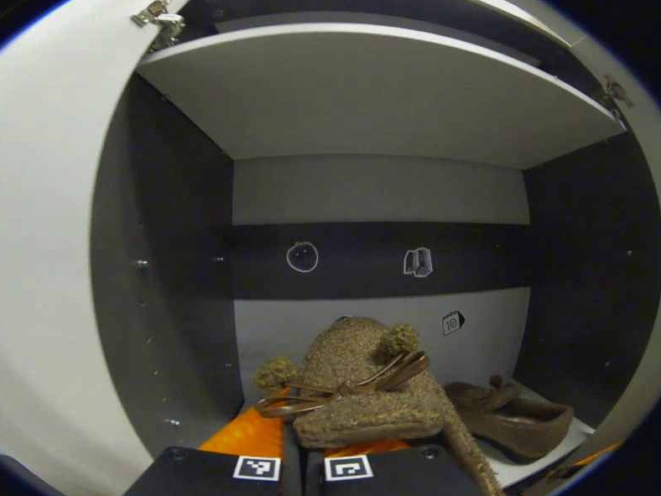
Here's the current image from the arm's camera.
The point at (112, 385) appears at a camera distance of 9.0 cm.
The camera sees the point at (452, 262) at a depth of 37.1 cm.
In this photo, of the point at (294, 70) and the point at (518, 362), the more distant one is the point at (518, 362).
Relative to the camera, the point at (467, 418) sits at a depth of 23.8 cm.
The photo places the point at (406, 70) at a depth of 17.4 cm.
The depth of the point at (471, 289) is 37.2 cm.
